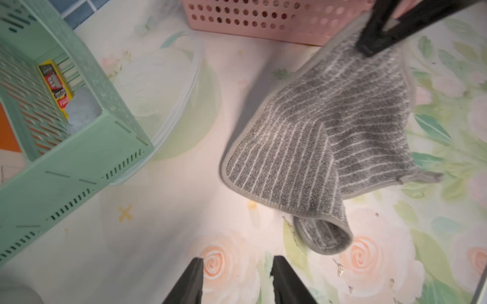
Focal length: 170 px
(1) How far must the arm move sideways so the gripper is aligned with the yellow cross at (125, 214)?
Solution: Best guess: 5.9 in left.
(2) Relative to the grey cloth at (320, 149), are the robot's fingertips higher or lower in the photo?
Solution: In the photo, the robot's fingertips appear lower than the grey cloth at (320, 149).
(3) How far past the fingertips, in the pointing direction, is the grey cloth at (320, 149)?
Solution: 5.6 in from the fingertips.
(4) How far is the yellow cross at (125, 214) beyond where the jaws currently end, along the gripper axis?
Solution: Around 4.2 in forward.
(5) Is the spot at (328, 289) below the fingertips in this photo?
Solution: Yes.
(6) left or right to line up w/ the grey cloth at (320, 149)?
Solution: I'd say right.
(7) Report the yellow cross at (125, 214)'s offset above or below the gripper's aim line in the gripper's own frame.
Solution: Move 2.9 in down.
